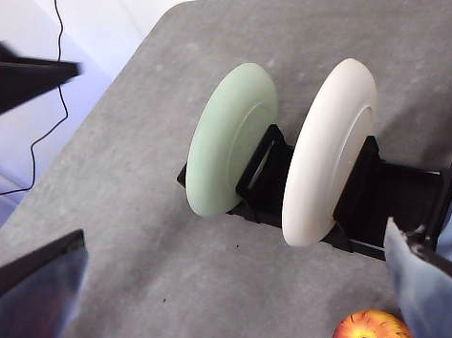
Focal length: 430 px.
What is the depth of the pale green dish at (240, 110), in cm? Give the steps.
Actual span ≈ 18.2 cm
Opposite edges: (196, 213), (260, 68)
Span in the image = √((260 − 196)² + (213 − 68)²) = 158 px
Depth = focal length × actual span / span in the image = 430 × 18.2 / 158 = 49.5 cm
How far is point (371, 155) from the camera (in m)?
0.484
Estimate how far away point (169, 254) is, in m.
0.622
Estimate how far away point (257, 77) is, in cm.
48.5
